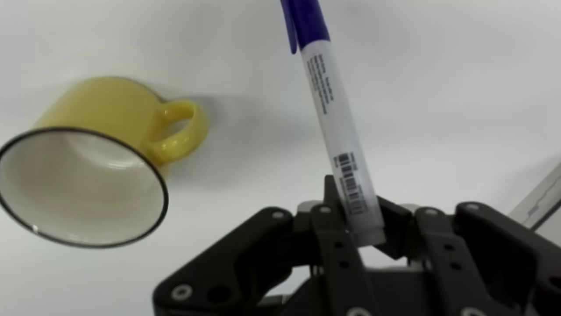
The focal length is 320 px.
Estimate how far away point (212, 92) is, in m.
0.263
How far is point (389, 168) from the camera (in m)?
0.343
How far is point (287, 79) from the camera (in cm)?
26.6
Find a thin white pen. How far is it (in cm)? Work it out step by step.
Pixel: (338, 125)
Edge pixels: (320, 125), (352, 116)
Span in pixels = sqrt((352 - 320)^2 + (125 - 116)^2) = 33 px
Real span ≈ 1.4 cm
Distance = focal length * real span / span in pixels = 320 * 1.4 / 33 = 13.6 cm
